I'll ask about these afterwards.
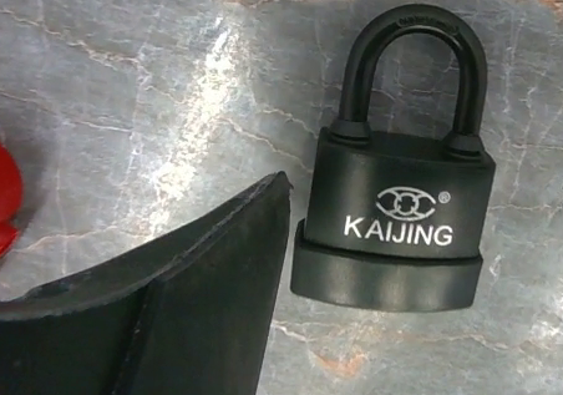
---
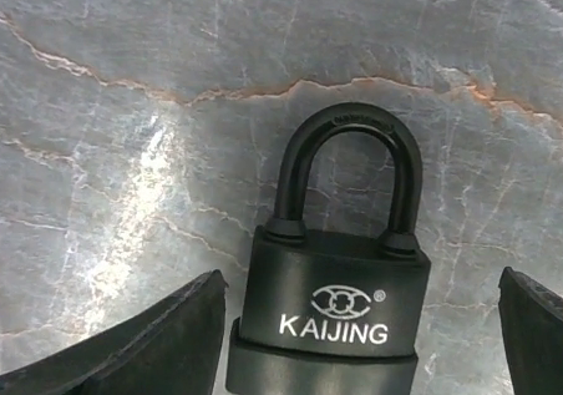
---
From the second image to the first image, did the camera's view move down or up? down
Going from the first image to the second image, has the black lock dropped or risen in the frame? dropped
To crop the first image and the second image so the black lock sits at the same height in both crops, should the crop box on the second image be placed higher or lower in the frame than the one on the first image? lower
